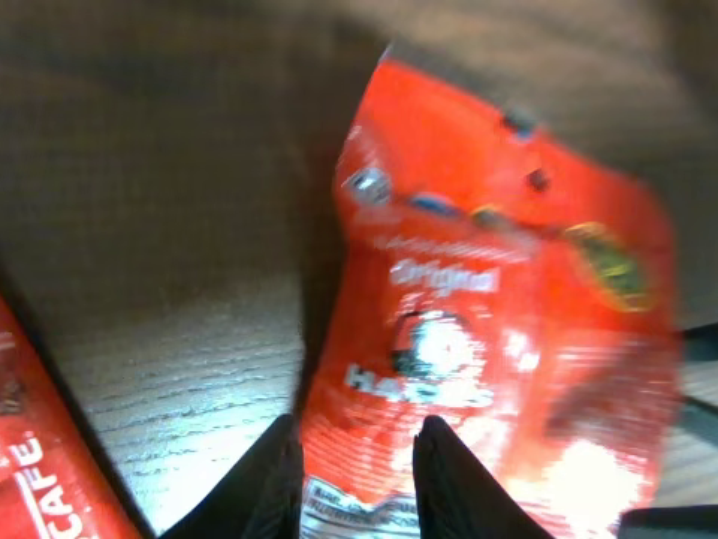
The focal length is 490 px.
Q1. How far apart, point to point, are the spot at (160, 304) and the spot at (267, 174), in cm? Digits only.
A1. 4.2

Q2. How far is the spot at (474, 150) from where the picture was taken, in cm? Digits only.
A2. 12.4

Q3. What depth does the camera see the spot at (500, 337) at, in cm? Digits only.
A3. 11.7

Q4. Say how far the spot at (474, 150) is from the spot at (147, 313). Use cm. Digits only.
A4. 9.2

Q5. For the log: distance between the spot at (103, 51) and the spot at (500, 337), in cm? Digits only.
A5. 11.4

